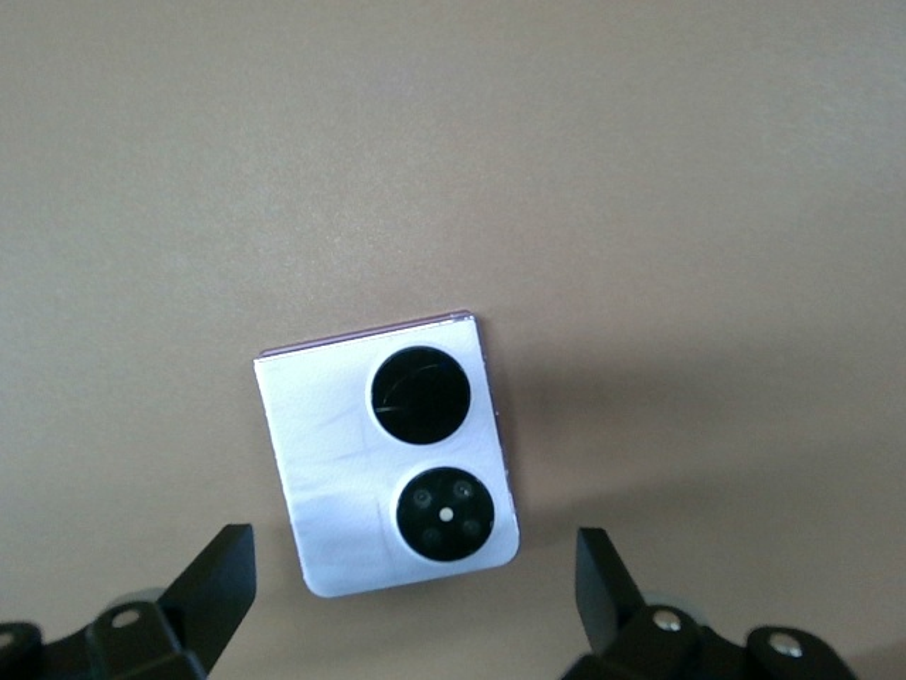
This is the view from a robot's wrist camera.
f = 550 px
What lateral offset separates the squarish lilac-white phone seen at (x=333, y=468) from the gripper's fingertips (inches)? 1.2 left
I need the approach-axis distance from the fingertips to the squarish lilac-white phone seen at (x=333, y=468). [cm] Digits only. 1.8
